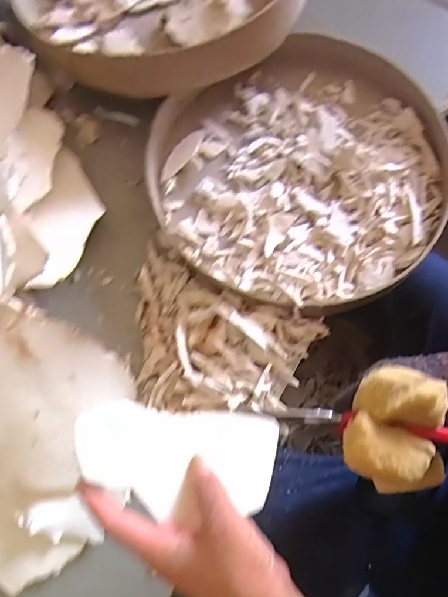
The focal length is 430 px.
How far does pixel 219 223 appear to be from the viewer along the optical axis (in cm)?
46.5

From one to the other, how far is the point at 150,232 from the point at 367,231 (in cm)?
21.9

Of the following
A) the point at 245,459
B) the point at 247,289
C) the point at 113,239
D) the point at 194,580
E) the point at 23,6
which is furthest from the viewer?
the point at 23,6

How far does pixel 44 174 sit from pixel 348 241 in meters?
0.29

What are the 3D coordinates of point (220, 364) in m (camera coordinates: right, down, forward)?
(0.001, 0.066, 0.407)

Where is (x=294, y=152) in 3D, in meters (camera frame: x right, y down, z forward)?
(0.081, -0.149, 0.474)

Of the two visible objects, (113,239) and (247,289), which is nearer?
(247,289)

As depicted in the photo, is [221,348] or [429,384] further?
[221,348]

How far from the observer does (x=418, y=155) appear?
457 mm

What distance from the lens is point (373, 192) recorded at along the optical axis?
1.429ft

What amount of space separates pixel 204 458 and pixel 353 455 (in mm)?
108

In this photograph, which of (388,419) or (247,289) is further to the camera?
(247,289)

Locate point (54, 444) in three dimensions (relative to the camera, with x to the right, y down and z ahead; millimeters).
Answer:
(-138, 128, 383)

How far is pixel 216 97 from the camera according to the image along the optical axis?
51.2 cm

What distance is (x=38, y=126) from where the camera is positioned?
48.1 centimetres

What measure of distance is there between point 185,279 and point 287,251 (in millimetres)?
107

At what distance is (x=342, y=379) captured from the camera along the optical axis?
2.038 feet

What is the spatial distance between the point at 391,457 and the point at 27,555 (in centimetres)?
32.7

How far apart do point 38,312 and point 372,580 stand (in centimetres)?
36.5

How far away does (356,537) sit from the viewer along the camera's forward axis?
36.3cm

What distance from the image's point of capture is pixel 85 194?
478 millimetres

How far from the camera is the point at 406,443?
26.3 centimetres

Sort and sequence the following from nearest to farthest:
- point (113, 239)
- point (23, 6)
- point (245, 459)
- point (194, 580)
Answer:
point (194, 580), point (245, 459), point (113, 239), point (23, 6)
